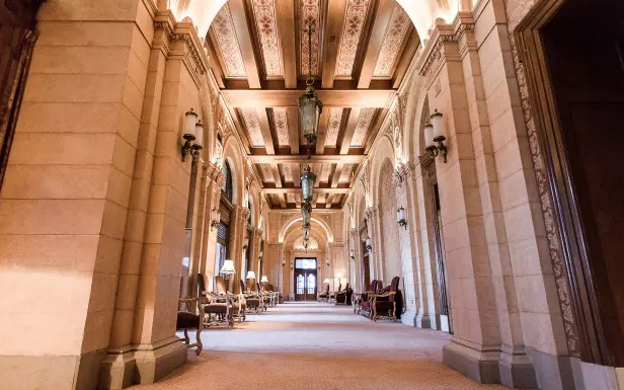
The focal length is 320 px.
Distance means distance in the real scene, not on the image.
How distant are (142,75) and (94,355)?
2355mm

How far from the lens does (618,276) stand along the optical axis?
209 cm

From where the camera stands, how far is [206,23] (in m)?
3.98

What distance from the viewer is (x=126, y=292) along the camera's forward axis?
2.60m

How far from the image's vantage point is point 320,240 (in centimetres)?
2205

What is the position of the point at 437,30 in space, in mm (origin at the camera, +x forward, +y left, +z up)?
(3399, -1316, 1729)

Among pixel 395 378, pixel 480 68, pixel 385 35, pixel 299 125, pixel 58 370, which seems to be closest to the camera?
pixel 58 370

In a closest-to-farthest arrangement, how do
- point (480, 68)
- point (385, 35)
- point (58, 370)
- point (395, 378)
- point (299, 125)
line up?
1. point (58, 370)
2. point (395, 378)
3. point (480, 68)
4. point (385, 35)
5. point (299, 125)

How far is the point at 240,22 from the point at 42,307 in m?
5.32

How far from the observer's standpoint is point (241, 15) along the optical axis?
5612mm

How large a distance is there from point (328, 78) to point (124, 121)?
533 centimetres

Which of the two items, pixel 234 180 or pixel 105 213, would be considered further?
pixel 234 180

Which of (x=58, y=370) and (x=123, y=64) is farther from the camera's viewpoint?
(x=123, y=64)

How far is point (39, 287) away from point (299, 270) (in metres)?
20.5

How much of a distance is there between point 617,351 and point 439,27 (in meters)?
3.07

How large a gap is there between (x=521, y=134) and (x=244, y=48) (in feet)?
17.7

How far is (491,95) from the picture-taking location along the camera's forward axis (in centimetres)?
296

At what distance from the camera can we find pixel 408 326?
6.49 meters

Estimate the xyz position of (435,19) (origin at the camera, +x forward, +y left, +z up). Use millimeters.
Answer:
(3754, -1430, 2040)

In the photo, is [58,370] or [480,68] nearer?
[58,370]

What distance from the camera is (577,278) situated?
212cm

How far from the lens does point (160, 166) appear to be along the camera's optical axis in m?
2.99

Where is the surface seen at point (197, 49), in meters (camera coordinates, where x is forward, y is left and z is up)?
(3.50, 1.26, 1.60)
